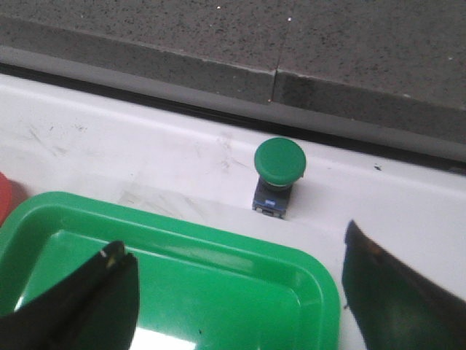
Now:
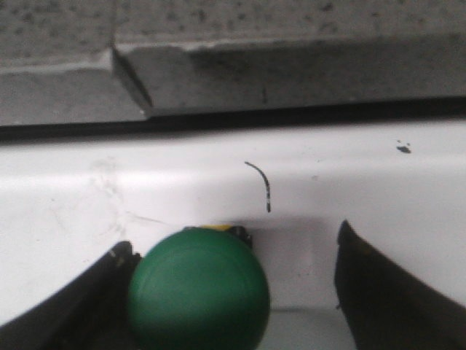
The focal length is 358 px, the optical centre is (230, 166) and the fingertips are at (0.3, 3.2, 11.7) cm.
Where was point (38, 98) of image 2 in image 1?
[239, 82]
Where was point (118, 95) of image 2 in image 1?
[268, 88]
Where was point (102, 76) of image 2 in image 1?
[269, 78]
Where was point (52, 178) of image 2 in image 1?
[199, 133]
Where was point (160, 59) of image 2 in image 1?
[288, 78]
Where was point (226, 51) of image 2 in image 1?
[311, 80]
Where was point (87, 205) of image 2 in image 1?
[213, 149]
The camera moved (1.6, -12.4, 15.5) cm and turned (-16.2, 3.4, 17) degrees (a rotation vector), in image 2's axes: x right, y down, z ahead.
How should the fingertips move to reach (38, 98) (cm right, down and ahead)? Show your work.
Same point in image 1: (239, 82)
Lens distortion: small
Corrected for the turn = (239, 82) rotated by (16.2, -3.4, -17) degrees = (174, -30)
Disparity in x = 174 - 38 = 136 px
Pixels from centre = 174 - 230 = -56 px
Depth = (focal length × move right - pixels from centre × move ahead) / disparity = (358 × 1.6 - (-56) × 15.5) / 136 = (572.8 - (-868)) / 136 = 1440.8 / 136 = 10.6 cm
Right of the camera = (x - centre x) × depth / focal length = (38 - 230) × 10.6 / 358 = -5.7 cm
Down from the camera = (y - centre y) × depth / focal length = (98 - 166) × 10.6 / 358 = -2.0 cm
From the fingertips = (right, down, depth) - fingertips = (-5.7, -2.0, 10.6) - (0.3, 3.2, 11.7) = (-6.0, -5.2, -1.1) cm
Between the fingers? no
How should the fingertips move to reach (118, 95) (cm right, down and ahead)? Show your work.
Same point in image 1: (268, 88)
Lens distortion: small
Corrected for the turn = (268, 88) rotated by (16.2, -3.4, -17) degrees = (207, -32)
Disparity in y = -32 - 95 = -127 px
Pixels from centre = -32 - 166 = -198 px
Depth = (focal length × move down - pixels from centre × move ahead) / disparity = (358 × (-12.4) - (-198) × 15.5) / (-127) = (-4439.2 - (-3069)) / (-127) = -1370.2 / (-127) = 10.8 cm
Right of the camera = (x - centre x) × depth / focal length = (118 - 230) × 10.8 / 358 = -3.4 cm
Down from the camera = (y - centre y) × depth / focal length = (95 - 166) × 10.8 / 358 = -2.1 cm
From the fingertips = (right, down, depth) - fingertips = (-3.4, -2.1, 10.8) - (0.3, 3.2, 11.7) = (-3.7, -5.3, -0.9) cm
Between the fingers? no
